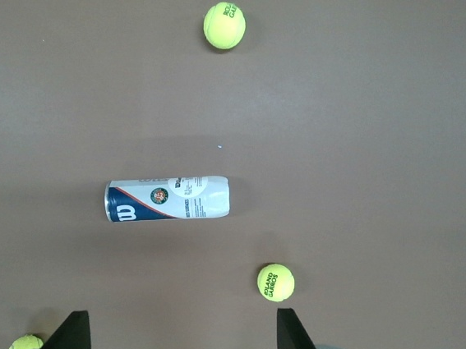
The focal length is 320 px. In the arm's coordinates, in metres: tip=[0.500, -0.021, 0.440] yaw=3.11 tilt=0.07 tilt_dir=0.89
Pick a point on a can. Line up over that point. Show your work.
Can: pixel (196, 197)
Spot straight below the gripper: (205, 195)
Offset right in the picture ≈ -0.014 m
Offset up in the picture ≈ -0.002 m
Picture right, in the arm's axes = (cos(yaw), sin(yaw)) = (cos(3.11), sin(3.11)) = (-1.000, 0.032)
Picture up, in the arm's axes = (-sin(yaw), cos(yaw)) = (-0.032, -1.000)
Move = offset right * picture right + offset up * picture up = -0.014 * (-1.000, 0.032) + (-0.002) * (-0.032, -1.000) = (0.014, 0.002) m
New position = tip + move = (0.500, -0.021) + (0.014, 0.002) = (0.514, -0.019) m
Length of the move = sqrt(0.014^2 + 0.002^2) = 0.014 m
Lined up to begin with (within 0.02 m)? 0.014 < 0.02, so yes
